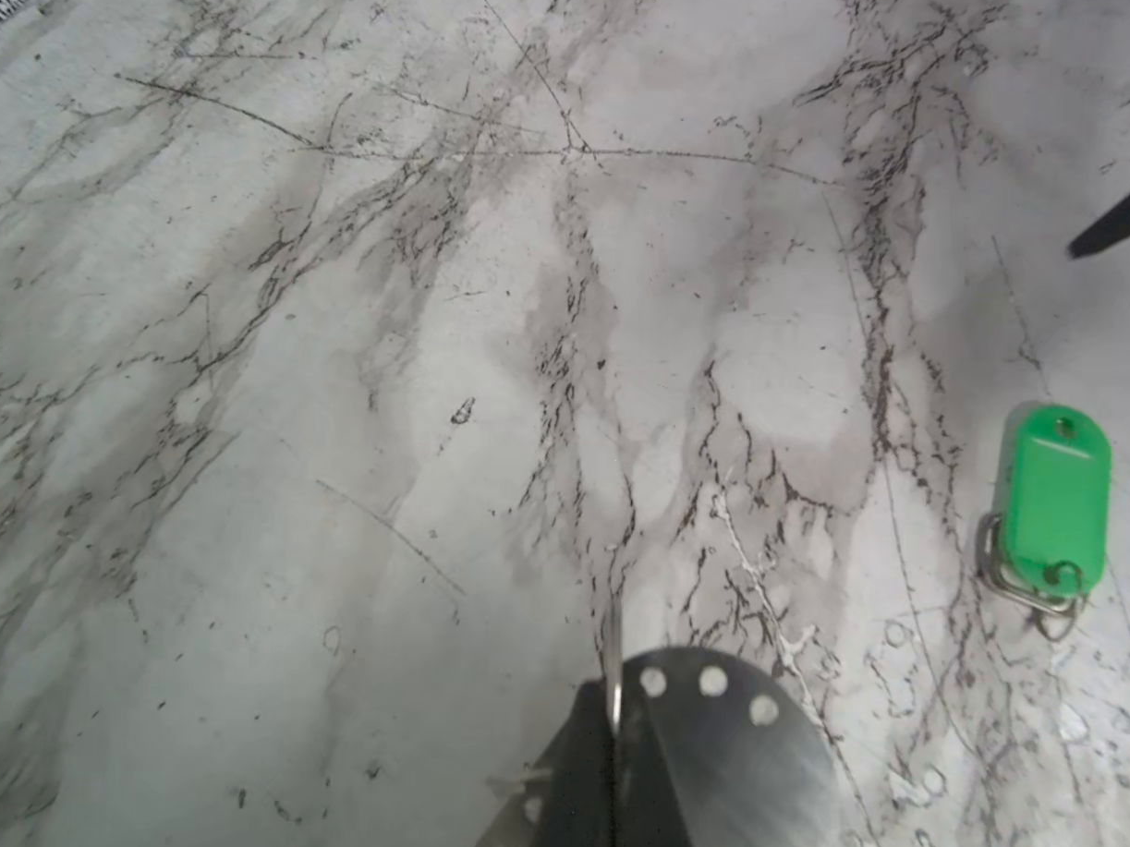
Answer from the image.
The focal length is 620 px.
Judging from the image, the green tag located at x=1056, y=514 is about 4.7 cm long.
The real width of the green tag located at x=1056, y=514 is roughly 2.4 cm.
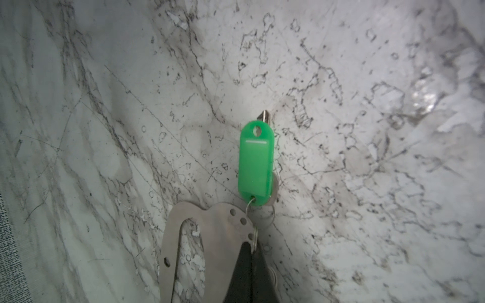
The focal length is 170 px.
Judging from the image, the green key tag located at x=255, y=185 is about 4.9 cm long.
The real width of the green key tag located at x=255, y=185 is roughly 2.0 cm.
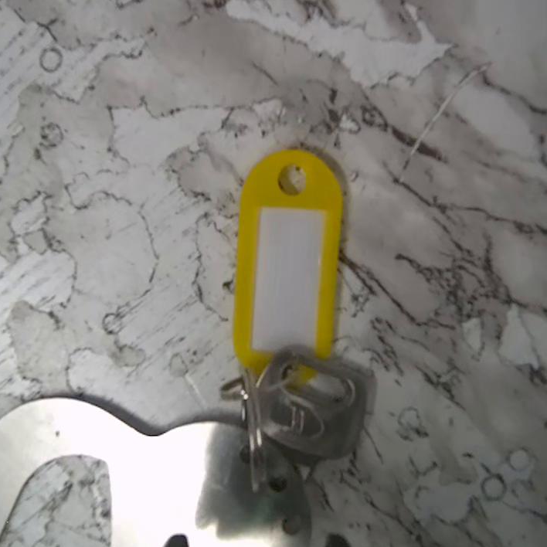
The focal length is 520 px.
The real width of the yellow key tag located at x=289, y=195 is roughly 2.2 cm.
